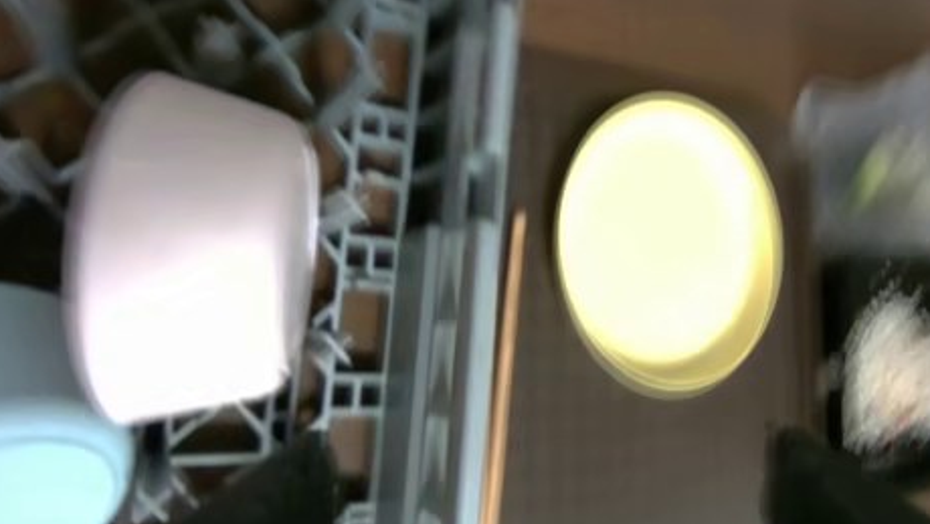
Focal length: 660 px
I'm curious how wide the white bowl located at (195, 207) is.
3.1 in

Which is further into the scene, the white bowl located at (195, 207) or the yellow plate located at (666, 217)?
the yellow plate

